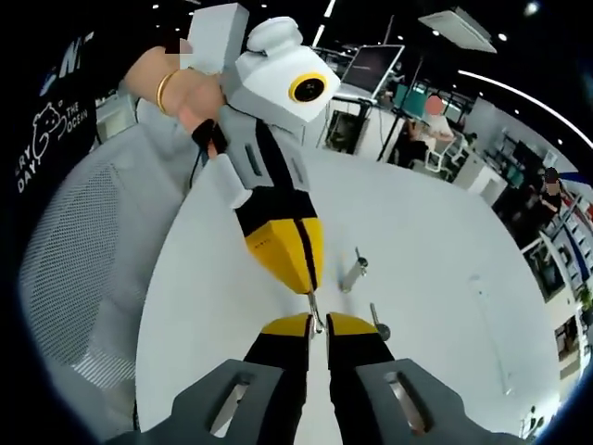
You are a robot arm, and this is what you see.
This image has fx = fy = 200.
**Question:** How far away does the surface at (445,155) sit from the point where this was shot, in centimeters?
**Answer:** Its depth is about 264.9 centimeters.

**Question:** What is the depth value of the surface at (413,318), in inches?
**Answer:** Roughly 9.1 inches from the viewpoint.

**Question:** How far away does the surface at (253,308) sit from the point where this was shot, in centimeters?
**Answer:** Roughly 20.9 centimeters from the viewpoint.

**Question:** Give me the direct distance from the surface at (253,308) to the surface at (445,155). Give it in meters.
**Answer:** ~3.710 meters

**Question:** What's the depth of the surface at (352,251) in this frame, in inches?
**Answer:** I'd estimate 11.8 inches.

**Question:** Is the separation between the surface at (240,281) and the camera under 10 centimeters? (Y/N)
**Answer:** N

